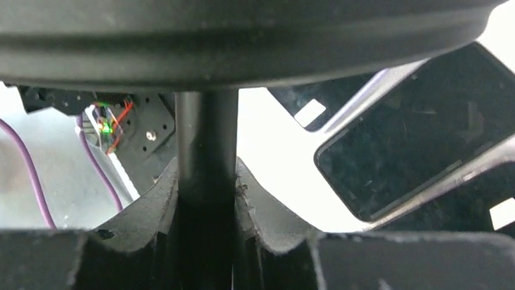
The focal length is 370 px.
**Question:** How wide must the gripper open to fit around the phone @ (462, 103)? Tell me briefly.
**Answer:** Close to 73 millimetres.

